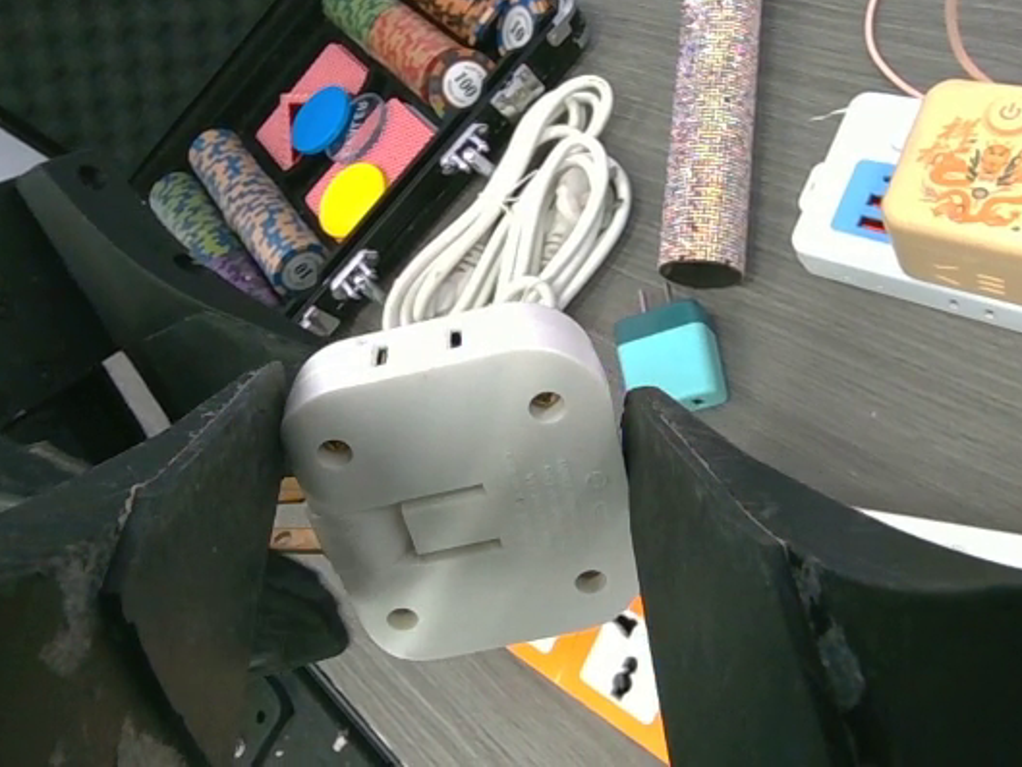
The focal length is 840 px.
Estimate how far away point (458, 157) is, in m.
0.464
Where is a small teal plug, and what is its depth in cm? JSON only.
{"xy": [669, 356], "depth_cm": 36.7}
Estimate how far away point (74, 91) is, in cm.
57.6
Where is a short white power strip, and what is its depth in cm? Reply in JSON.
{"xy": [453, 439], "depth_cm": 13.7}
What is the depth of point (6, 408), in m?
0.181
